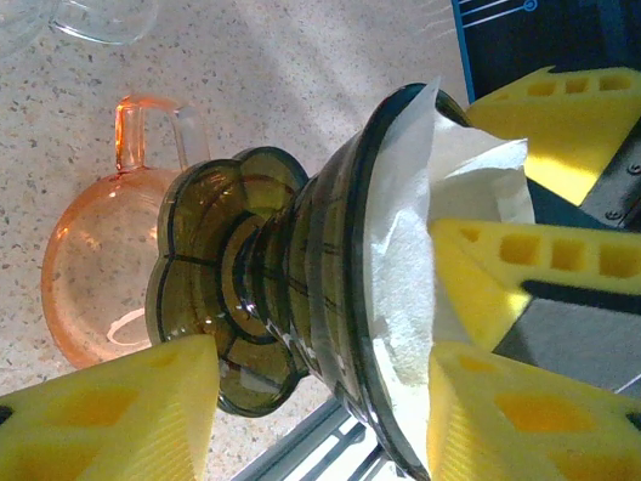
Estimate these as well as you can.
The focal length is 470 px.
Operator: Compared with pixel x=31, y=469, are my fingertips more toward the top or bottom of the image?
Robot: top
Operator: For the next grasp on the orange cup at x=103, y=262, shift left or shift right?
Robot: left
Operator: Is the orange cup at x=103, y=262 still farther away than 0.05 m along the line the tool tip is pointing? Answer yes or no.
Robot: yes
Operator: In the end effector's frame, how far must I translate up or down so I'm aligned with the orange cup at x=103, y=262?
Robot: 0.056 m down
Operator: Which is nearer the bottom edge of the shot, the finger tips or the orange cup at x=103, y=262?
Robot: the finger tips
